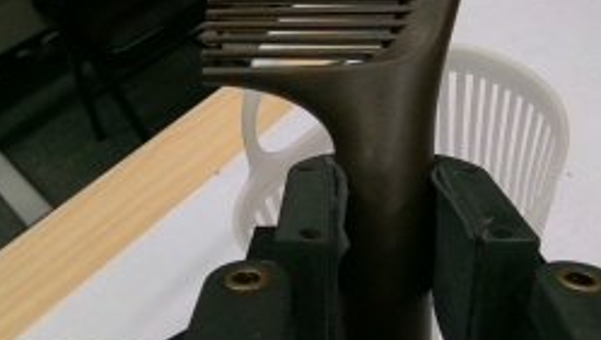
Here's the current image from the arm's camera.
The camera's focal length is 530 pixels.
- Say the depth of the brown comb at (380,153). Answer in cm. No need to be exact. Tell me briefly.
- 9 cm, roughly.
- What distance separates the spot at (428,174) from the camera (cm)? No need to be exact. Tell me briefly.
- Close to 10 cm.
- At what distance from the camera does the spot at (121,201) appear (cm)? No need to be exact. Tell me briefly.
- It's 38 cm away.
